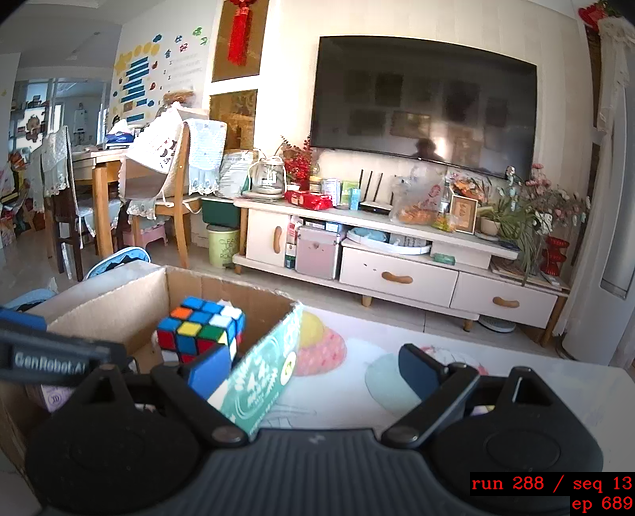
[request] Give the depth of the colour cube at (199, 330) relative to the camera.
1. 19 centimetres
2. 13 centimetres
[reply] 1. 19 centimetres
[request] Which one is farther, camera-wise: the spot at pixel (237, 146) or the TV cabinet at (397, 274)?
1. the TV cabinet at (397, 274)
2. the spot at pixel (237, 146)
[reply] 2. the spot at pixel (237, 146)
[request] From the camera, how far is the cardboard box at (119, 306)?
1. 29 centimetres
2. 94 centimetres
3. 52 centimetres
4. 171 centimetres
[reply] 1. 29 centimetres
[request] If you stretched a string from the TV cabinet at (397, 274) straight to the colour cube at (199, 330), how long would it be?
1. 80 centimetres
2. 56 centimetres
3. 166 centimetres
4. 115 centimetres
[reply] 4. 115 centimetres
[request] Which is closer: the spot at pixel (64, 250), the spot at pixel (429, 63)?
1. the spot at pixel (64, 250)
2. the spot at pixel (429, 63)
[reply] 2. the spot at pixel (429, 63)
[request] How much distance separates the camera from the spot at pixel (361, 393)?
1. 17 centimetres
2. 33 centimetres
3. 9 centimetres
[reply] 2. 33 centimetres
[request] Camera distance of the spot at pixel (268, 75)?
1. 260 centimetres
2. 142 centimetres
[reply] 2. 142 centimetres
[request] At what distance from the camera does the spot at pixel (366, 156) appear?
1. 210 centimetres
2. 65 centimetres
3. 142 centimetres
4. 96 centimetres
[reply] 3. 142 centimetres
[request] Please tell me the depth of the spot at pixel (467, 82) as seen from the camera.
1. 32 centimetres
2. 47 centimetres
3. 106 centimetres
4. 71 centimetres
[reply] 3. 106 centimetres
